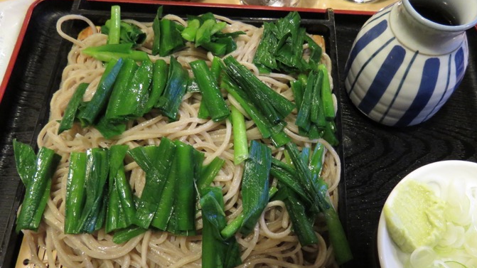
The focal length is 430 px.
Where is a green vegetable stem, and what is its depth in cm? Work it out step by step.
Location: (34, 183)
Endpoints: (30, 229), (40, 148)
Apparent size = sqrt((40 - 30)^2 + (229 - 148)^2) = 82 px
Real size: about 4.7 cm
Distance = focal length * real size / apparent size = 430 * 4.7 / 82 = 24.6 cm
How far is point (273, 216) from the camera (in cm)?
26.2
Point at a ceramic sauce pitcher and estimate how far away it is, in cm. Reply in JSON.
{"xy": [415, 47], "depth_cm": 25.1}
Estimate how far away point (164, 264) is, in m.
0.248
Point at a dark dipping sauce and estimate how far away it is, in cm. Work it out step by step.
Location: (435, 12)
Endpoints: (409, 1), (459, 23)
Apparent size = sqrt((459 - 409)^2 + (23 - 1)^2) = 55 px
Real size: about 3.3 cm
Distance = focal length * real size / apparent size = 430 * 3.3 / 55 = 25.8 cm
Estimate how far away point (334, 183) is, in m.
0.269
